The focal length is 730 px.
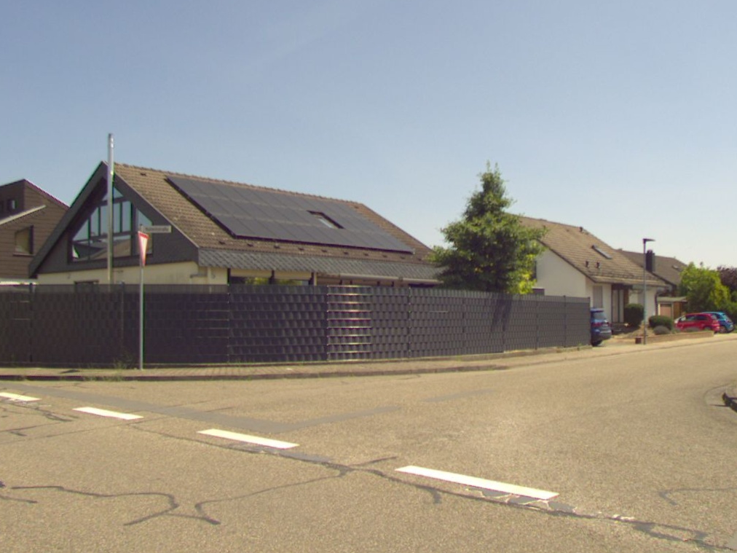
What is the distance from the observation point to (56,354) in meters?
17.0

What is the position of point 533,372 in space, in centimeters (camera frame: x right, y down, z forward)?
(391, 221, 1711)

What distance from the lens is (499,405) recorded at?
10810 millimetres

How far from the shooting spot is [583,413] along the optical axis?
1010cm

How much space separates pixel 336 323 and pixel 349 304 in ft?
1.97

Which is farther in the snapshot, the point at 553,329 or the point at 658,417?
the point at 553,329

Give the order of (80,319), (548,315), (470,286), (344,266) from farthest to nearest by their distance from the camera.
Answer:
(344,266) > (548,315) > (470,286) > (80,319)

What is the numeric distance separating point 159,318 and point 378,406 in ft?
26.9

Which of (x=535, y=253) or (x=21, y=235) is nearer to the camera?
(x=535, y=253)

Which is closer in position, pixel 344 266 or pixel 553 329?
pixel 553 329

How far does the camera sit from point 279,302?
17.4 meters

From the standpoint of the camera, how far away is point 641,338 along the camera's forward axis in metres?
34.0

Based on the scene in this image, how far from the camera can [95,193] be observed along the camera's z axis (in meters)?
27.8

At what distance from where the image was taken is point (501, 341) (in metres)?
22.7

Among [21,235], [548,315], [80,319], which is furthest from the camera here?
[21,235]

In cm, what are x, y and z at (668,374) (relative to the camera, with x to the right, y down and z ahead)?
(709, 224, 1707)

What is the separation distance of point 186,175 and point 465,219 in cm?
1251

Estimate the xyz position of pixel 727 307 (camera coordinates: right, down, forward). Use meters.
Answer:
(27.37, 2.29, 55.17)

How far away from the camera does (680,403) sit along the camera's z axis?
37.7 feet

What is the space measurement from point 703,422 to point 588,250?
125 ft

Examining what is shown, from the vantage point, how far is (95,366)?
16764 mm

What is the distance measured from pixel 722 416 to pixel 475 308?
38.2 ft

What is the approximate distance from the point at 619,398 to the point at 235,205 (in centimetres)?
1950
